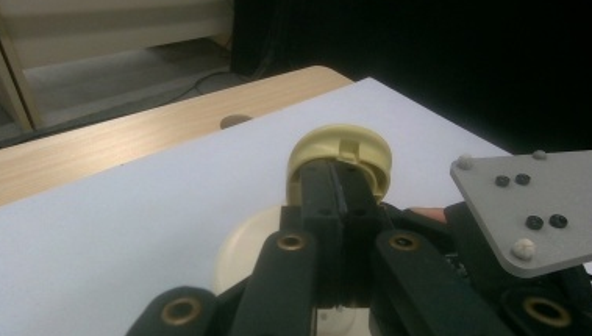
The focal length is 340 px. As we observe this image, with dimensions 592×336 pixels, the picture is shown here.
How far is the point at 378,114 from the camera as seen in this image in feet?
1.536

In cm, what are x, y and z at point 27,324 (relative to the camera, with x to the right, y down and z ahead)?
(-16.0, 9.3, 19.9)

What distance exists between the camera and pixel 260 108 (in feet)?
1.516

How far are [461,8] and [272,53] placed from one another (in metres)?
0.819

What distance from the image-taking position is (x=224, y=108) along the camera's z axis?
447mm

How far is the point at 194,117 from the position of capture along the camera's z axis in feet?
1.377

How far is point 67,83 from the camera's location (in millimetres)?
1480

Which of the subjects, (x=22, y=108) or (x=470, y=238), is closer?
(x=470, y=238)

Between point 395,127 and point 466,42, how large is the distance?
366 mm

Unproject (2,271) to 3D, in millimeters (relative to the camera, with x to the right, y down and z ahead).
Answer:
(-193, 68, 219)

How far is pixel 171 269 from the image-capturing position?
242 millimetres

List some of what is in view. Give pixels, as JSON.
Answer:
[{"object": "jar", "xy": [238, 250]}, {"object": "pale yellow round lid", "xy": [341, 147]}]

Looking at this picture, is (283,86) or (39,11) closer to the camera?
(283,86)

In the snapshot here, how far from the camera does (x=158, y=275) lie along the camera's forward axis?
237 millimetres

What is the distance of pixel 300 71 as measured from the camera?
1.882 feet

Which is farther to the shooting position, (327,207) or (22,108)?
(22,108)

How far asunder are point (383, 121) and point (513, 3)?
0.373 metres

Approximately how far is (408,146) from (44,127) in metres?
1.374
